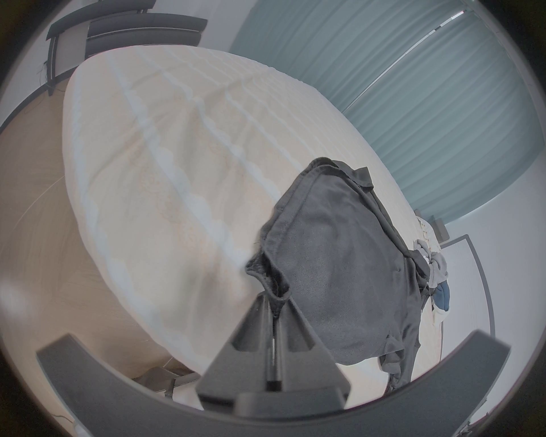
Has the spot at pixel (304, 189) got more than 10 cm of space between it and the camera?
Yes.
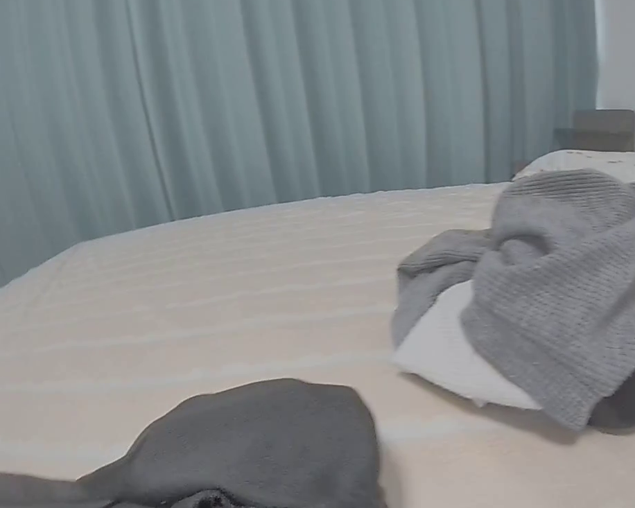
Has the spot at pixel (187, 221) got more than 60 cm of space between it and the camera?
Yes.
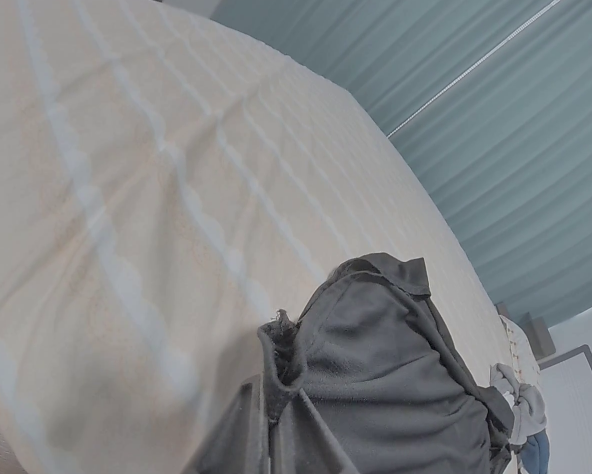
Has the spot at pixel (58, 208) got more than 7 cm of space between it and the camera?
Yes.
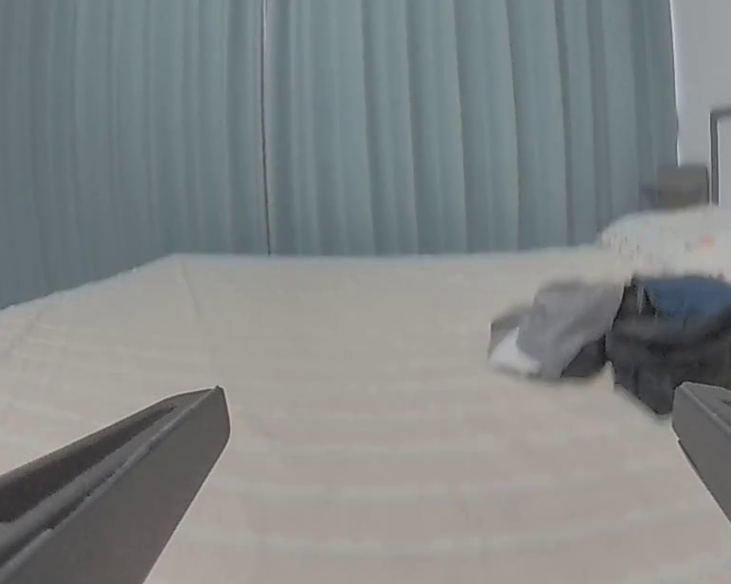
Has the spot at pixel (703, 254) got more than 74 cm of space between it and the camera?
Yes.
